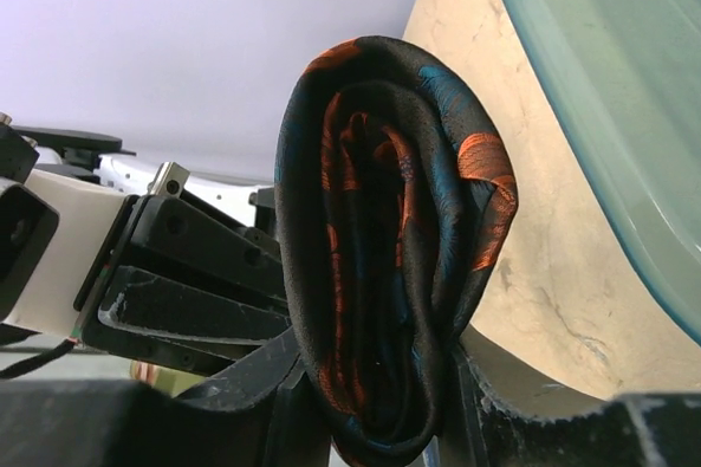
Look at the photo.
> If I push the translucent teal lid at pixel (x=640, y=41) from its right side, will it move away from the centre or toward the centre of the photo?
toward the centre
> Judged from the camera's view, is the sentence 'the translucent teal lid at pixel (x=640, y=41) is not on the gripper's right' false or true?
false
